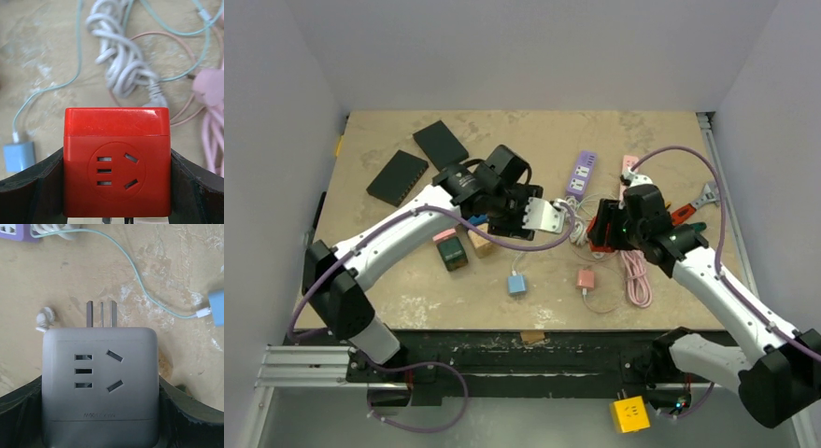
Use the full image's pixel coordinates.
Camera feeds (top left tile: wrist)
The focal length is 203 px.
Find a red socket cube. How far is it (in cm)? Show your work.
Location: (116, 163)
Edges: (64, 162), (170, 162)
Size in the image = 170 - 64 = 106 px
True size ~ 5.7 cm
Distance = focal length * true size / size in the image = 203 * 5.7 / 106 = 10.9 cm
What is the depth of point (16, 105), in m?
0.326
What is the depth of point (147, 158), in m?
0.107
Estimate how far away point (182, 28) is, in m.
0.247
